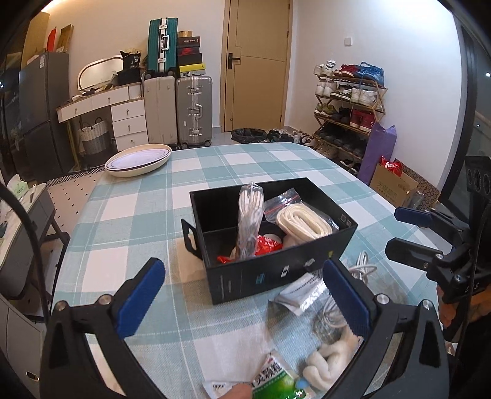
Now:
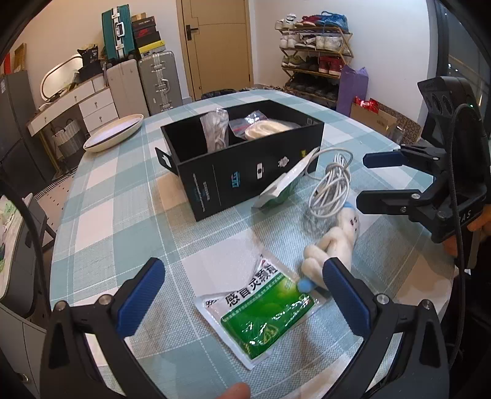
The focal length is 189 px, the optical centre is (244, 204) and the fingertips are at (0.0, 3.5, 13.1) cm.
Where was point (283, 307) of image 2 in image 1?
[279, 397]
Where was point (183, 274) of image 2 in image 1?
[194, 354]
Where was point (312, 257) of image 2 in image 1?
[314, 365]
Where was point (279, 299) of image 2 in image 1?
[277, 391]
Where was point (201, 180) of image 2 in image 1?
[227, 279]
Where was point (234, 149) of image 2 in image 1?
[267, 257]
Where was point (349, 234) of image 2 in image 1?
[352, 344]
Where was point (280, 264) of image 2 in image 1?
[285, 363]
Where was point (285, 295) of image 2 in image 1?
[283, 389]
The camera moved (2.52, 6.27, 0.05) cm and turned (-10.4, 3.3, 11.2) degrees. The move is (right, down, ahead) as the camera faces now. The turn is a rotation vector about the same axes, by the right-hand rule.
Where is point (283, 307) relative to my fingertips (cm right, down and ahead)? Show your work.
Same point in image 1: (279, 397)
Lens distortion: too large to triangulate
Depth by eye ≈ 12.3 cm
Right of the camera ≈ 2.9 cm
Down from the camera ≈ 7.7 cm
From the fingertips = (right, down, depth) - fingertips = (2.9, 7.7, 12.3) - (0.0, 3.5, 13.1) = (2.9, 4.2, -0.8) cm
Between the fingers? no
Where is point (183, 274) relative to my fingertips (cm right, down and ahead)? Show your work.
Same point in image 1: (194, 354)
Lens distortion: too large to triangulate
Depth by eye ≈ 15.7 cm
Right of the camera ≈ -5.5 cm
Down from the camera ≈ 6.4 cm
From the fingertips = (right, down, depth) - fingertips = (-5.5, 6.4, 15.7) - (0.0, 3.5, 13.1) = (-5.5, 2.9, 2.6) cm
Between the fingers? no
